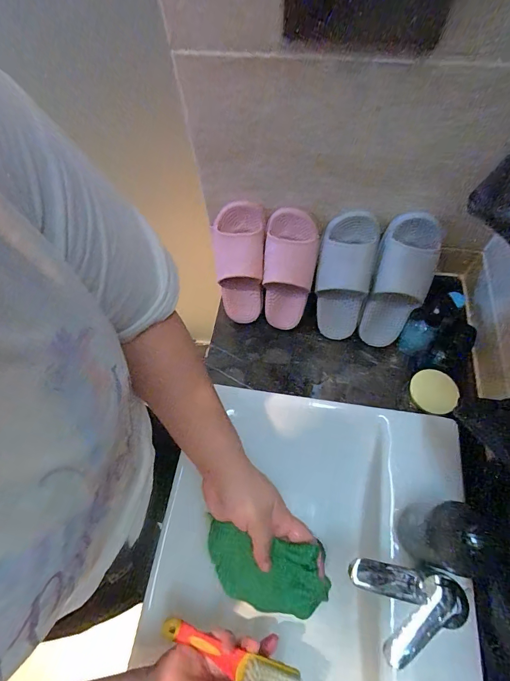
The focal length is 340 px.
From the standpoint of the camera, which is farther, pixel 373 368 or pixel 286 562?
pixel 373 368

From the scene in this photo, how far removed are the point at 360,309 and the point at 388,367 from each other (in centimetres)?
14.3

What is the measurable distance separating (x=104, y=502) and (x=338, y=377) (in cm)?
56.4

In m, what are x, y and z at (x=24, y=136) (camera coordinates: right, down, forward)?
(-0.131, -0.115, 0.193)

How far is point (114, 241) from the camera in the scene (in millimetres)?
287

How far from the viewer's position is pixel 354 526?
0.539 metres

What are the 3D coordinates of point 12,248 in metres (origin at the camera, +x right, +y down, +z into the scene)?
(-0.139, -0.052, 0.195)

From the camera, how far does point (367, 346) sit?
742 mm

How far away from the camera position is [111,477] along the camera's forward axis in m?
0.278

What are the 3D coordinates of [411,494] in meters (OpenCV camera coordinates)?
(0.238, 0.234, 0.518)

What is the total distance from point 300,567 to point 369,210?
534mm

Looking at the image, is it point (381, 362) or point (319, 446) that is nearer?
point (319, 446)

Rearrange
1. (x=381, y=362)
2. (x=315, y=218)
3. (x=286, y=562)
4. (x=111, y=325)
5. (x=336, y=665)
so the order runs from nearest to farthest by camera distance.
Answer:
(x=111, y=325) → (x=286, y=562) → (x=336, y=665) → (x=315, y=218) → (x=381, y=362)

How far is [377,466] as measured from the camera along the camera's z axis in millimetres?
544

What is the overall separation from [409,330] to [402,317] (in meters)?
0.038

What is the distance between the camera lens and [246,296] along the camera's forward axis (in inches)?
28.44

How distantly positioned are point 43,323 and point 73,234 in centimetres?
6.7

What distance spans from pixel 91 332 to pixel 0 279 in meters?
0.075

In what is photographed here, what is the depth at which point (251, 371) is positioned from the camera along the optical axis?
77.4 centimetres

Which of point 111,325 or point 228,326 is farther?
point 228,326

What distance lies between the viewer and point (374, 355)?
73.8 centimetres

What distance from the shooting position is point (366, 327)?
2.380 feet

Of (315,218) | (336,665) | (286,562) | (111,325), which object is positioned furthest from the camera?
(315,218)
